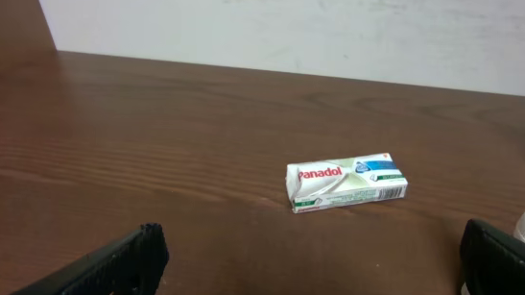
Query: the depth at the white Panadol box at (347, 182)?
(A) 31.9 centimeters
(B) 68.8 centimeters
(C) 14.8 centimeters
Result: A
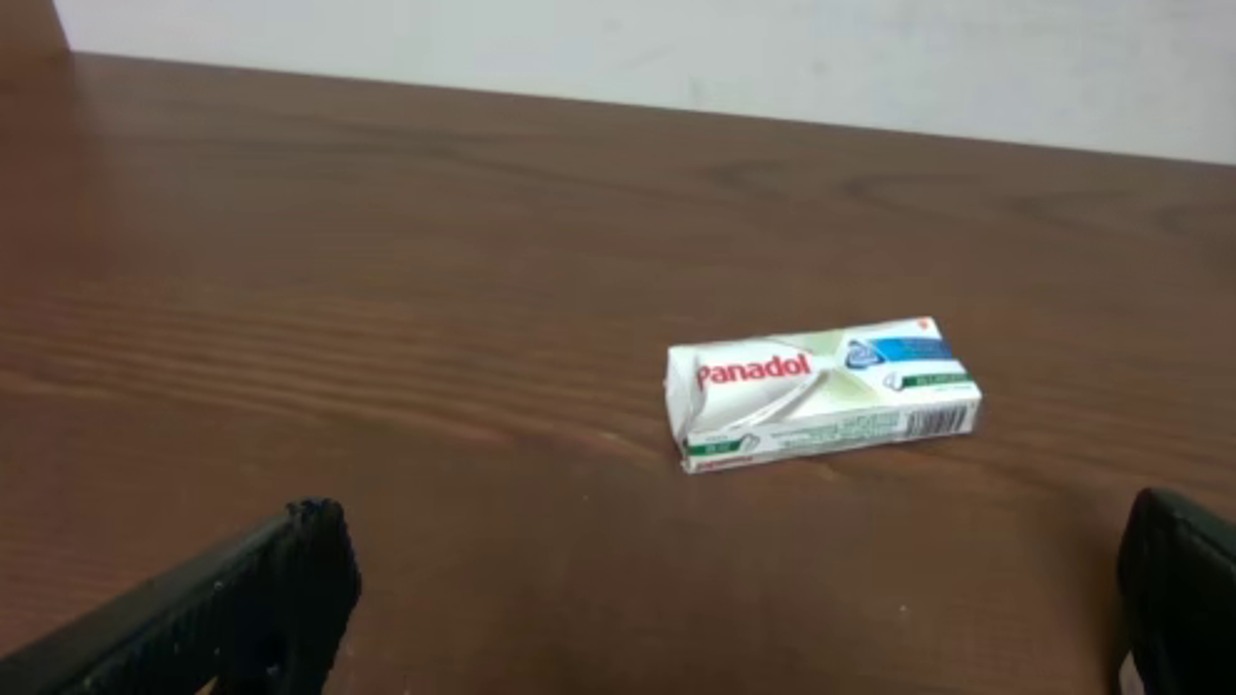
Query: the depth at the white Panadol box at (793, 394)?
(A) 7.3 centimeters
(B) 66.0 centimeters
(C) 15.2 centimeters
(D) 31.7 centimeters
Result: D
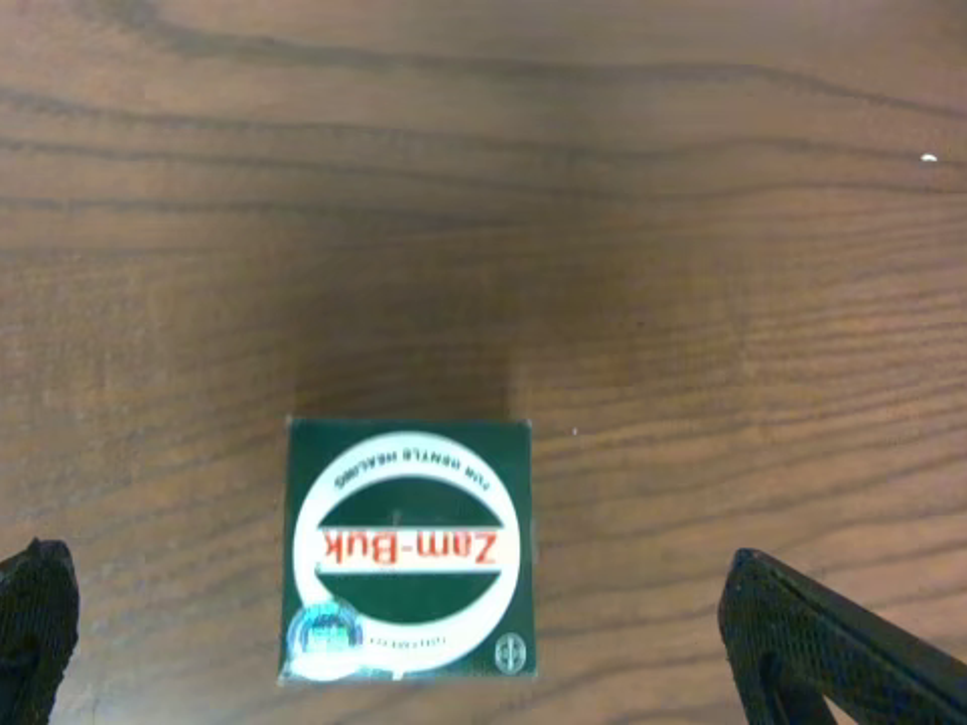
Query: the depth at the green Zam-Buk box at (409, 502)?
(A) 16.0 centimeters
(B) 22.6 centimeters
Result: A
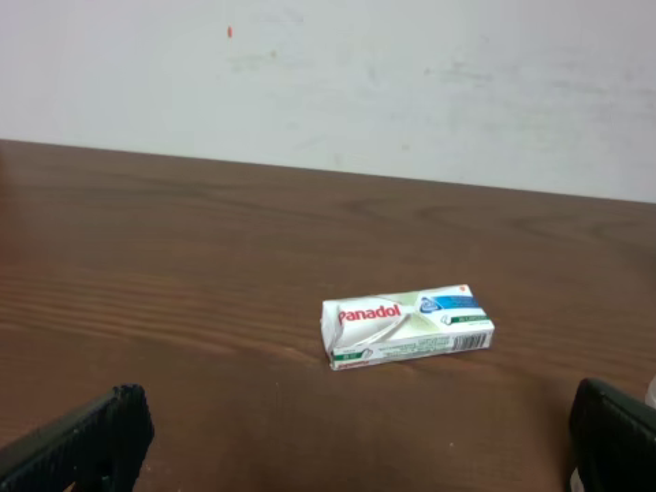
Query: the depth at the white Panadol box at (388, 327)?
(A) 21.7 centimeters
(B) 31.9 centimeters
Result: B
